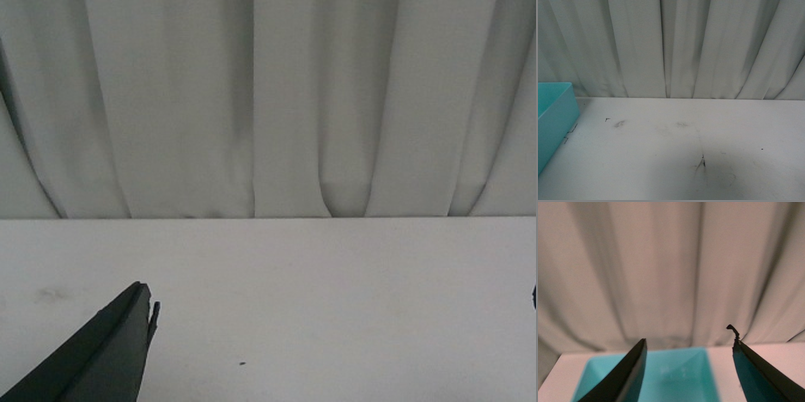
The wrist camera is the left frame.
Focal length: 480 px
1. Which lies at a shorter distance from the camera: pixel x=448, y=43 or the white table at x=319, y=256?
pixel x=448, y=43
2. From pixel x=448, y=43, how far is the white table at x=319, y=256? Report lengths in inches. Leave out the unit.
9.4
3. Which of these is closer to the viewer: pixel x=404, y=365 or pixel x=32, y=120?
pixel x=404, y=365
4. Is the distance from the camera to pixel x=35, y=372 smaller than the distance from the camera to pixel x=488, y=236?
yes
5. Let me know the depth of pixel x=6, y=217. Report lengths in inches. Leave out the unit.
21.9
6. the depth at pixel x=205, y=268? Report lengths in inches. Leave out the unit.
19.1
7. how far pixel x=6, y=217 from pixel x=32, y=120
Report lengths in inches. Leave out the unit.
6.3
